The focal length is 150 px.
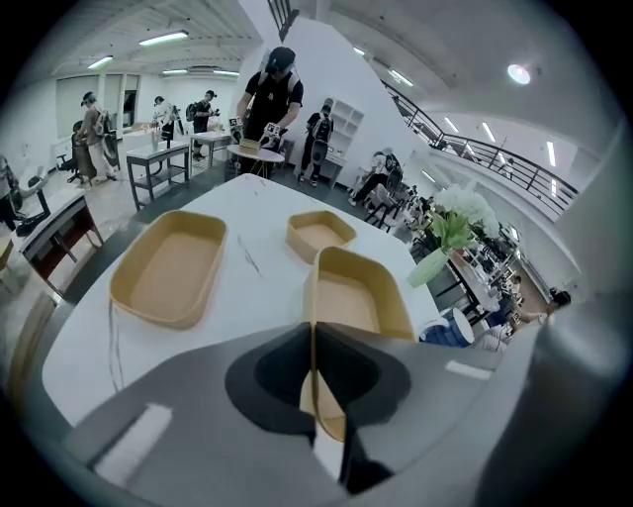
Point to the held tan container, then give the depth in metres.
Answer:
[361, 296], 0.177 metres

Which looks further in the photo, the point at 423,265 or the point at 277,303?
the point at 423,265

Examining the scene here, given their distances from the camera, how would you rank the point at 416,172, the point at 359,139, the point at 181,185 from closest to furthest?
the point at 181,185
the point at 359,139
the point at 416,172

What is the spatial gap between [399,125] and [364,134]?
3.505 feet

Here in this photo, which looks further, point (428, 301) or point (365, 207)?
point (365, 207)

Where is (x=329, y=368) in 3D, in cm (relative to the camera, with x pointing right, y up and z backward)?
(1.1, -7.9, -8.5)

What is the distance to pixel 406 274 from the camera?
0.41m

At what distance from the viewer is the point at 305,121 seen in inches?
109.76

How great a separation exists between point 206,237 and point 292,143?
3.69 metres

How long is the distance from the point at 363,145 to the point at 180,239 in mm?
4270

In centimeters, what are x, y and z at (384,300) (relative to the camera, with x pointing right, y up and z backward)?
(8.6, -6.0, -16.7)

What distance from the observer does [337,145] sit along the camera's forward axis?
3.19 m

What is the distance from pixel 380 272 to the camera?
17.7 centimetres

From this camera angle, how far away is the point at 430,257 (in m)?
0.34

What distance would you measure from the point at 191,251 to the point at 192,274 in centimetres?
4.5

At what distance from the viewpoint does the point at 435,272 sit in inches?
13.06

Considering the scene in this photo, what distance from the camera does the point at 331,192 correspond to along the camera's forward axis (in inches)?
129.95

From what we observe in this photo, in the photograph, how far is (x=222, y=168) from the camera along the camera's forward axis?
219.2cm
